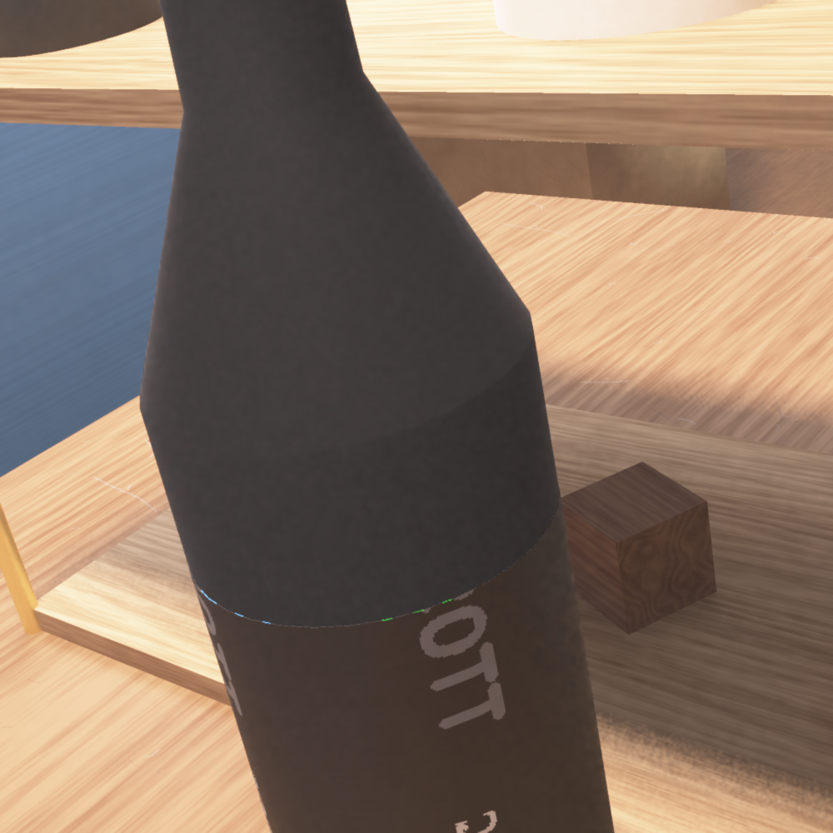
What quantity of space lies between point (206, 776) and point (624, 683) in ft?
0.454

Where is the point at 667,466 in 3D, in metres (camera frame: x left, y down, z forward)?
(-0.100, 0.020, 0.547)

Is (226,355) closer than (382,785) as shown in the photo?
Yes

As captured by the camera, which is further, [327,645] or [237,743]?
[237,743]

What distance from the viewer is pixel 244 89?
0.225 metres

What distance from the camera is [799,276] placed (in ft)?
2.330

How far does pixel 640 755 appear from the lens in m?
0.405

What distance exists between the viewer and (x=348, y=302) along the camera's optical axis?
22.8 cm

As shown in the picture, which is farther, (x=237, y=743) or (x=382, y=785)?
(x=237, y=743)

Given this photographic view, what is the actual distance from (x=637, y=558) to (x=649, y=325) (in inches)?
10.43

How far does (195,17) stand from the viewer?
0.727 ft

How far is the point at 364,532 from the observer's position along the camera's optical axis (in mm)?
237

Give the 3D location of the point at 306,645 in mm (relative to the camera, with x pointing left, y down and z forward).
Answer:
(20, 42, 250)

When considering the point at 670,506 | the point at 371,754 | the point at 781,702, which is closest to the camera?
the point at 371,754

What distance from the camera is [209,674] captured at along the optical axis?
48.0 cm

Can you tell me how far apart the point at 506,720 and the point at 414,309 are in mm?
84

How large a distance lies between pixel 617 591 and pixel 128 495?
26.9cm

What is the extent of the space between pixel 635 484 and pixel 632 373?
0.607 ft

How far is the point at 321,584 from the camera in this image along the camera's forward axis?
0.795 ft

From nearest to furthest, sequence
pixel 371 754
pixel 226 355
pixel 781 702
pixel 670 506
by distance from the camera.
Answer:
pixel 226 355 < pixel 371 754 < pixel 781 702 < pixel 670 506

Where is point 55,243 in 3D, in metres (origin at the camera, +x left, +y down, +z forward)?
(0.205, -0.098, 0.783)

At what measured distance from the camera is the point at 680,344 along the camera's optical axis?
2.183 feet

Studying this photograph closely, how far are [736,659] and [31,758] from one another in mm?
240
